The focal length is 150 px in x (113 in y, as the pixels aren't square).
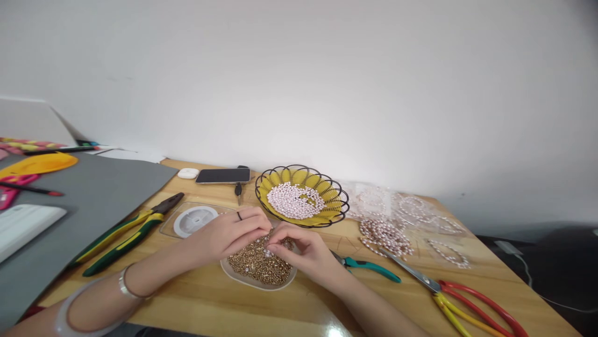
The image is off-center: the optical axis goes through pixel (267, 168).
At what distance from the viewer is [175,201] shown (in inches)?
13.08

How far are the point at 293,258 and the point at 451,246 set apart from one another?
40.4 centimetres

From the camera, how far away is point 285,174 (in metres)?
0.415

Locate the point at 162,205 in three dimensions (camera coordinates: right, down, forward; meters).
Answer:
(-0.227, 0.105, 0.315)

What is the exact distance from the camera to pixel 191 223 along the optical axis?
0.966 ft

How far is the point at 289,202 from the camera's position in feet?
1.152

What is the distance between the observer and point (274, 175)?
396 mm

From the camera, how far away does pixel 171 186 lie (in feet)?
1.272

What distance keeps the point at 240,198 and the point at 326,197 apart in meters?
0.218

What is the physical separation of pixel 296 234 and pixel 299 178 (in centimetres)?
22.5

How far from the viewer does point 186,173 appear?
404 mm

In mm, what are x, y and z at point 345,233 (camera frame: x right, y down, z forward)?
(171, 187, 320)

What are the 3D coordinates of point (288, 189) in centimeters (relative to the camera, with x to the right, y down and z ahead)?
(5.7, 7.1, 39.2)

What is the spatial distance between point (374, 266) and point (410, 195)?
333mm

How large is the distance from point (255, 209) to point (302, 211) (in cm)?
16.0

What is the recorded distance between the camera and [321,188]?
0.391m

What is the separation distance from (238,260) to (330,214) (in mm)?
215

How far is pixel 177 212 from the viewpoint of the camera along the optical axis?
309mm
